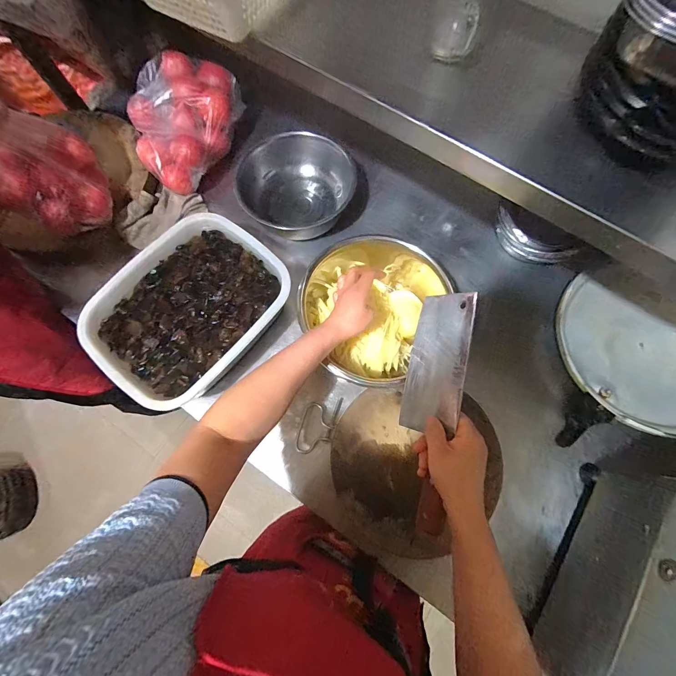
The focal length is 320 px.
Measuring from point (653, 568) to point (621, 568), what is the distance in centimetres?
4.0

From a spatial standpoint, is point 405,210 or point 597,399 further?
point 405,210

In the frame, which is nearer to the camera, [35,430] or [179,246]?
[179,246]

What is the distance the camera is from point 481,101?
0.572 metres

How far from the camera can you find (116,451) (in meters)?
1.502

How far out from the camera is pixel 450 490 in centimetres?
35.2

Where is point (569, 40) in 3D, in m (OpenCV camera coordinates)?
(0.340, -0.437, 0.472)

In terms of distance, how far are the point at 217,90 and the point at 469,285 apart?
689 millimetres

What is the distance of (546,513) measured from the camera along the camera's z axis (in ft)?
1.829

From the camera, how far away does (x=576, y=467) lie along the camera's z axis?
1.904 ft

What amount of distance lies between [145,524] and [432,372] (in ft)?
1.137

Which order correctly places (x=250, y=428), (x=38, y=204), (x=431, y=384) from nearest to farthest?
(x=250, y=428), (x=431, y=384), (x=38, y=204)

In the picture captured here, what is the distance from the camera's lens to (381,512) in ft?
1.729

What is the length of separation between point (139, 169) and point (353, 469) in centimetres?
77.3

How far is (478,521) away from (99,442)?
1686 millimetres

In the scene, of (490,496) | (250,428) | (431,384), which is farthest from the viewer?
(490,496)

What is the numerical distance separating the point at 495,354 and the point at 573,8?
53.5 centimetres

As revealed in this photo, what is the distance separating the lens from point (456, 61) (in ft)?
1.446

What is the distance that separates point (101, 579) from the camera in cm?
19.3

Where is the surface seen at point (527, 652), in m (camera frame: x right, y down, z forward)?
(0.172, 0.284, 0.290)

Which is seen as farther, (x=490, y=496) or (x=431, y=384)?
(x=490, y=496)

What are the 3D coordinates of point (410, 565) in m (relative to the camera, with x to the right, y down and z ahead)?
(0.114, 0.358, 0.504)

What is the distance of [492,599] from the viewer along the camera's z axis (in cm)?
30.0
